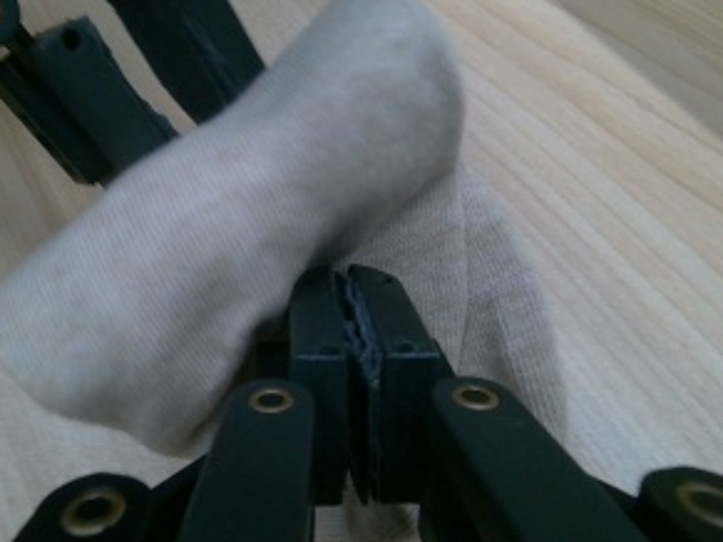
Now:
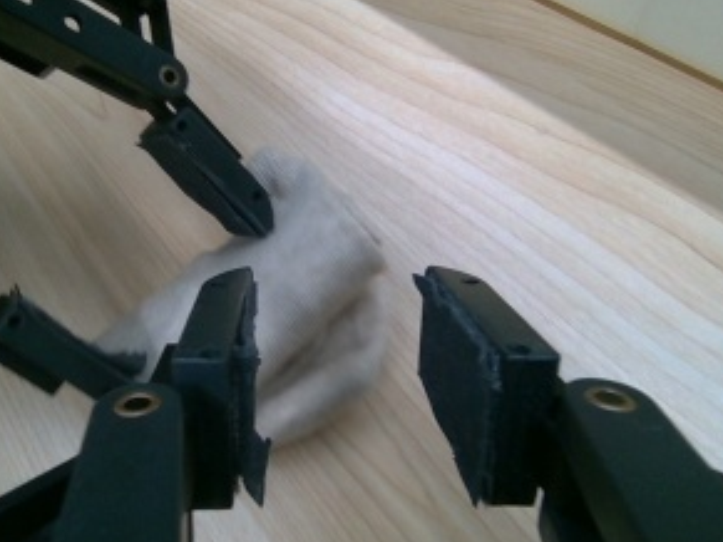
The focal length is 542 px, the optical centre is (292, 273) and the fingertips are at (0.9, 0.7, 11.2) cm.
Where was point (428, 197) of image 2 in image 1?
[492, 160]
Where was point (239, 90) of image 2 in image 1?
out of view
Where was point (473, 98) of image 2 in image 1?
[562, 48]
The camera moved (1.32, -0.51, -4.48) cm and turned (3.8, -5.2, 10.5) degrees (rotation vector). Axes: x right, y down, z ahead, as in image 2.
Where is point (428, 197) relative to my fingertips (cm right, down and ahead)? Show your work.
Same point in image 1: (492, 160)
Lens distortion: small
Without the rotation = (492, 160) rotated by (-3.8, 5.2, -10.5) degrees = (525, 154)
Disparity in x = 525 − 428 = 97 px
Pixels from centre = 525 − 292 = 233 px
Depth = (focal length × move right − pixels from centre × move ahead) / disparity = (542 × 1.32 − 233 × (-4.48)) / 97 = (715.44 − (-1043.84)) / 97 = 1759.28 / 97 = 18.1 cm
Right of the camera = (x − centre x) × depth / focal length = (428 − 292) × 18.1 / 542 = 4.5 cm
Down from the camera = (y − centre y) × depth / focal length = (197 − 273) × 18.1 / 542 = -2.5 cm
Offset = (right, down, depth) − fingertips = (4.5, -2.5, 18.1) − (0.9, 0.7, 11.2) = (3.6, -3.2, 6.9) cm
Between the fingers? no
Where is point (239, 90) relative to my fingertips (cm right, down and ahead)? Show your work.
Same point in image 1: out of view, so can't triangulate
Depth ≈ 22.0 cm
Right of the camera = (x − centre x) × depth / focal length = (239 − 292) × 22.0 / 542 = -2.2 cm
Down from the camera = (y − centre y) × depth / focal length = (90 − 273) × 22.0 / 542 = -7.4 cm
Offset = (right, down, depth) − fingertips = (-2.2, -7.4, 22.0) − (0.9, 0.7, 11.2) = (-3.1, -8.1, 10.8) cm
Between the fingers? no
